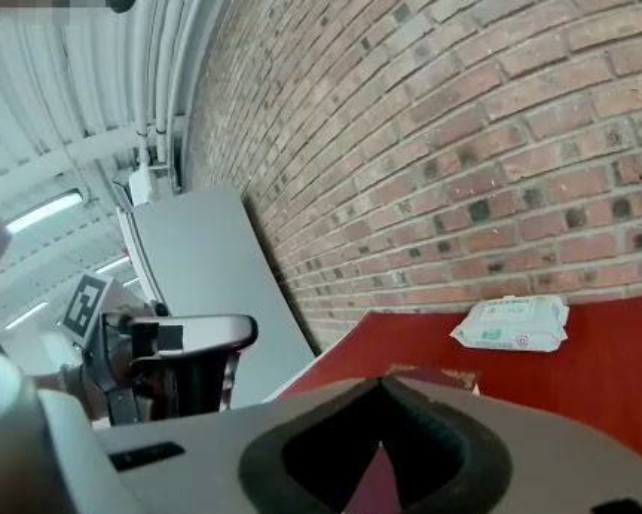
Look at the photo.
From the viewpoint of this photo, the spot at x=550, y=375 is 179 mm away.
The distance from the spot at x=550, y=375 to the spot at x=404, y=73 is 615 mm.
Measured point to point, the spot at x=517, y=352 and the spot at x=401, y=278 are 365 mm apart.
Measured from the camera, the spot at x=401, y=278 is 593 mm away.
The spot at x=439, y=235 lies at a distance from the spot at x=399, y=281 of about 195 mm.
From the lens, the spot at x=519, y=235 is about 317 mm away.
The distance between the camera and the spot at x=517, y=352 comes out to 251 mm.
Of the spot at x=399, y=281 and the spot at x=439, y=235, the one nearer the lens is the spot at x=439, y=235.
